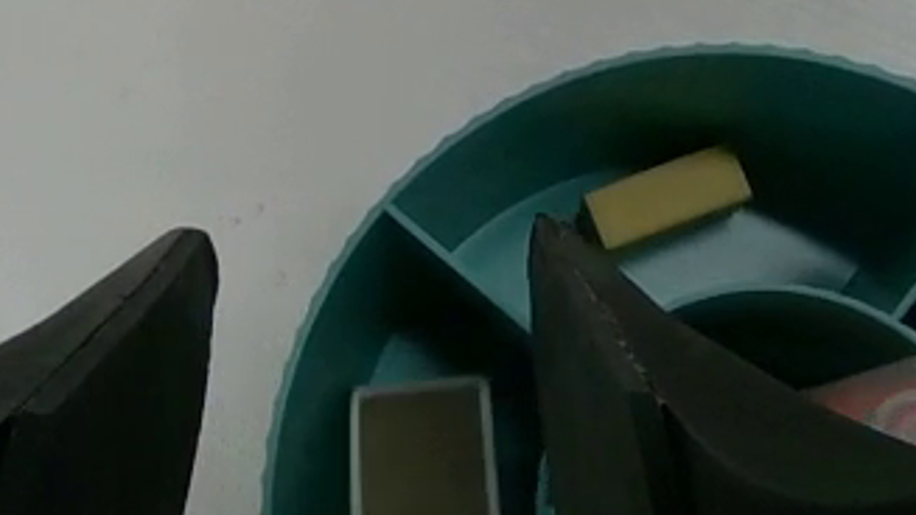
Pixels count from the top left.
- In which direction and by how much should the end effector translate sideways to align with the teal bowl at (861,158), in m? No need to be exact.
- From here, 0.09 meters right.
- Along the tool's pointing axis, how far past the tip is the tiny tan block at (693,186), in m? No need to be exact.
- Estimated 0.05 meters.
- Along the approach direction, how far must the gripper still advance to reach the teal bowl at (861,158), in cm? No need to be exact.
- About 4 centimeters along the axis.
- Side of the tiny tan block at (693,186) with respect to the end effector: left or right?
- Looks like right.
